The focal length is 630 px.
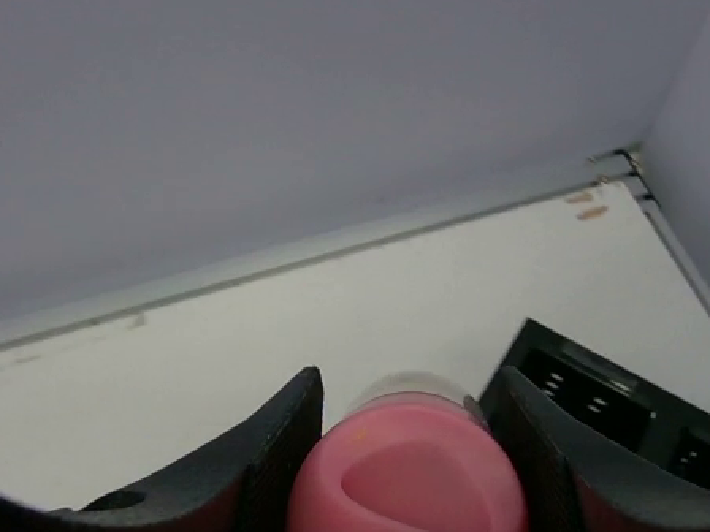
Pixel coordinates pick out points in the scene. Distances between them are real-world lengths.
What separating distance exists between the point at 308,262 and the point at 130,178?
0.16 meters

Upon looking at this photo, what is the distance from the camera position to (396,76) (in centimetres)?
45.0

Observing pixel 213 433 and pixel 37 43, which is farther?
pixel 213 433

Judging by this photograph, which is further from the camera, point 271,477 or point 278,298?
point 278,298

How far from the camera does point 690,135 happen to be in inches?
21.14

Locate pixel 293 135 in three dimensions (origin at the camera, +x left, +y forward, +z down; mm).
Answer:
(44, 471, -96)

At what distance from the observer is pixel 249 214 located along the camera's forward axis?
0.53 metres

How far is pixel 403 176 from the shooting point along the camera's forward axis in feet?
1.79

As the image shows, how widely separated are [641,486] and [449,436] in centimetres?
3.3

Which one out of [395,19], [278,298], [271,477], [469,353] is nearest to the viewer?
[271,477]

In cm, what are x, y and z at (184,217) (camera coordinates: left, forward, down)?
(13.4, 51.1, -3.8)

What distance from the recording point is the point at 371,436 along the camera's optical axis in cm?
9.8

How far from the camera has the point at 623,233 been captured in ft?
1.77

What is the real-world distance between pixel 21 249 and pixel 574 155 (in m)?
0.48

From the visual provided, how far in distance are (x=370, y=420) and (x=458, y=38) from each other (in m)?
0.39

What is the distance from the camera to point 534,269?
523 mm

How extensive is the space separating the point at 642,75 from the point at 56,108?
0.45 m

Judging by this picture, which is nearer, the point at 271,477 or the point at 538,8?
the point at 271,477

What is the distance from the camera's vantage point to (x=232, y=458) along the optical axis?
87mm

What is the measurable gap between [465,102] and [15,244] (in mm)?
355

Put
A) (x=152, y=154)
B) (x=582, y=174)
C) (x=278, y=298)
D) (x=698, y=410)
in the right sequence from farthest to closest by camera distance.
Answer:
(x=582, y=174) > (x=278, y=298) > (x=152, y=154) > (x=698, y=410)

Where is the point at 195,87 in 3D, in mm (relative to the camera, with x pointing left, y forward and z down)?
(101, 414, -113)

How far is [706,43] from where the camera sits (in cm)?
49.3
